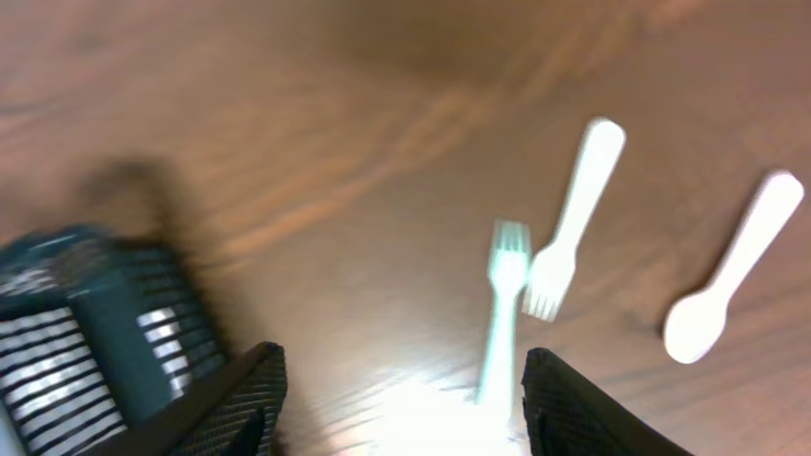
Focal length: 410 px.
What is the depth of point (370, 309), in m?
0.337
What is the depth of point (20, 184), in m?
0.370
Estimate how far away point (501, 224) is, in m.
0.326
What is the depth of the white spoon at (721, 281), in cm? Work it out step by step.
True size ≈ 16.1 cm
Endpoints: (671, 357), (792, 176)
Size in pixels = √((792 − 671)² + (357 − 176)²) = 218 px
Distance from the camera = focal length × true size ÷ size in pixels = 410 × 16.1 ÷ 218 = 30.3 cm
